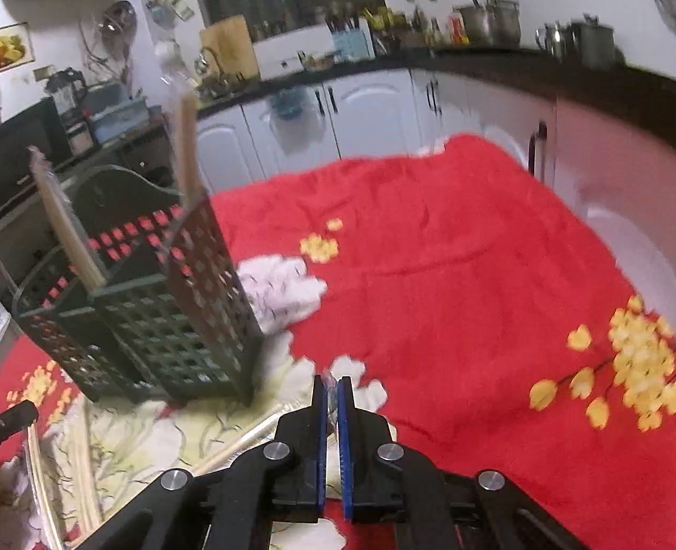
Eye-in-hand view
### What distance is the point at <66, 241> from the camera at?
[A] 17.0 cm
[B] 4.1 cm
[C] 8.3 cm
A

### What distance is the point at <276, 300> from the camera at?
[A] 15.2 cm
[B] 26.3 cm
B

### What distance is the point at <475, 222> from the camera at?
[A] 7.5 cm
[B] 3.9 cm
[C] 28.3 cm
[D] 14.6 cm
C

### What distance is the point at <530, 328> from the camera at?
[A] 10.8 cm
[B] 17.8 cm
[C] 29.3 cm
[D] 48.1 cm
B

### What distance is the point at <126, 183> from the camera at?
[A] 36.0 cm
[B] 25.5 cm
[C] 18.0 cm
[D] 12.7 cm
C

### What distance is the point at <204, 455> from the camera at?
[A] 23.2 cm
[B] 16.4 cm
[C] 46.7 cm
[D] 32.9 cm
B

